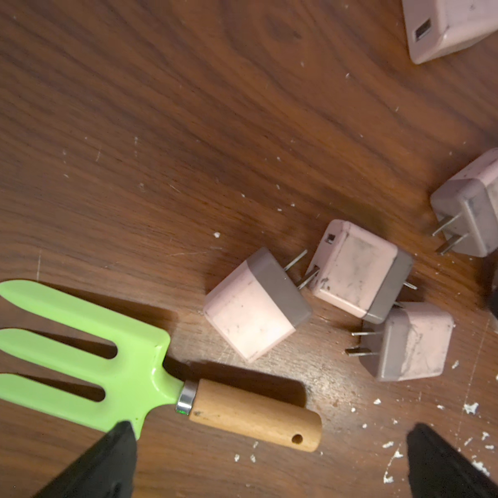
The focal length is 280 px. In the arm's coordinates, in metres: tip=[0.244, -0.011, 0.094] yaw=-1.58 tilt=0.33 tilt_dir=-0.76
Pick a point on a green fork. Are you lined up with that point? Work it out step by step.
Green fork: pixel (139, 386)
Going straight down, the gripper lands at: (245, 342)
Error right in the picture ≈ -0.057 m
Error up in the picture ≈ -0.026 m
Picture right, in the arm's axes = (cos(yaw), sin(yaw)) = (cos(-1.58), sin(-1.58)) = (-0.009, -1.000)
Picture up, in the arm's axes = (-sin(yaw), cos(yaw)) = (1.000, -0.009)
Move = error right × picture right + error up × picture up = -0.057 × (-0.009, -1.000) + (-0.026) × (1.000, -0.009) = (-0.025, 0.057) m
Target = tip + move = (0.244, -0.011) + (-0.025, 0.057) = (0.219, 0.046) m
Distance to move = √((-0.025)² + 0.057²) = 0.062 m
Lined up (within 0.02 m)? 0.062 ≥ 0.02, so no
